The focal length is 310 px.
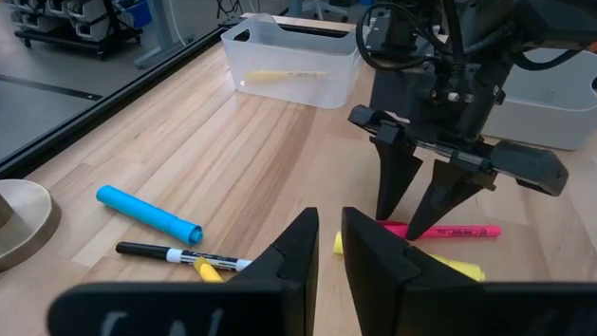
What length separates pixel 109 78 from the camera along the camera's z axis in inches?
90.95

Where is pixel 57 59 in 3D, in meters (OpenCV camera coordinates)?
(-1.990, -0.897, 2.548)

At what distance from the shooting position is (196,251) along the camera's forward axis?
26.9 cm

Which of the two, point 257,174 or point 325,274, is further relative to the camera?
point 257,174

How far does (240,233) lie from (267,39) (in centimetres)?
39.5

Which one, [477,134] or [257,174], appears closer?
[477,134]

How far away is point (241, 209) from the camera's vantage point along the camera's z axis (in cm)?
30.5

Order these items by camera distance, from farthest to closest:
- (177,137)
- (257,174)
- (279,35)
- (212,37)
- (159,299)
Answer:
(212,37), (279,35), (177,137), (257,174), (159,299)

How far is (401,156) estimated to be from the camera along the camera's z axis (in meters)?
0.278

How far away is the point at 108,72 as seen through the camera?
237.6 centimetres

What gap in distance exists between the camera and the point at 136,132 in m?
0.401

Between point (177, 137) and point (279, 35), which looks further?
point (279, 35)

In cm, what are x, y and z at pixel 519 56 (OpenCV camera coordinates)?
(16.2, -8.2, 22.0)

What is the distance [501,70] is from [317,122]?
9.13 inches

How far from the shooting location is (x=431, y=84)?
224 millimetres

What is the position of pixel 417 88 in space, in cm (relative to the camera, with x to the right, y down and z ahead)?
(9.1, -6.1, 23.5)

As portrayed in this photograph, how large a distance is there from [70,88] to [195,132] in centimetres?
238.4

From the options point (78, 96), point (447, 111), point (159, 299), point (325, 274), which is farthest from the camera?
point (78, 96)

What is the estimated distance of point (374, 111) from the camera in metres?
0.292

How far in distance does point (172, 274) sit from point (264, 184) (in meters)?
0.125

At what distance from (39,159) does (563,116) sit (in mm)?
602

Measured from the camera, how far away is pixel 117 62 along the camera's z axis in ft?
8.271

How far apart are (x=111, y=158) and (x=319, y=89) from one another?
27.8 centimetres
